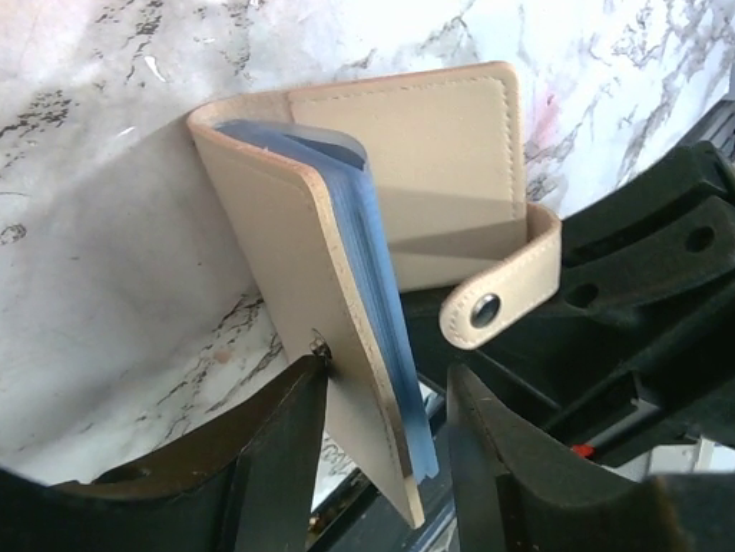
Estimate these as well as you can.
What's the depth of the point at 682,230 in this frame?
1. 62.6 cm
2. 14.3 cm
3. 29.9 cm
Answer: 2
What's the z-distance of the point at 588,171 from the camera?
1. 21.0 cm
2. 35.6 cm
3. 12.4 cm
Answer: 2
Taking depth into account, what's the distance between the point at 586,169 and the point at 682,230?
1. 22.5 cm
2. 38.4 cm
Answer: 1
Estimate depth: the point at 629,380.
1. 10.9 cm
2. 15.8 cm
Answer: 2
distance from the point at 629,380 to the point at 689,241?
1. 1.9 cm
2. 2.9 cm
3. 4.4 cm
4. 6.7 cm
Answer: 3
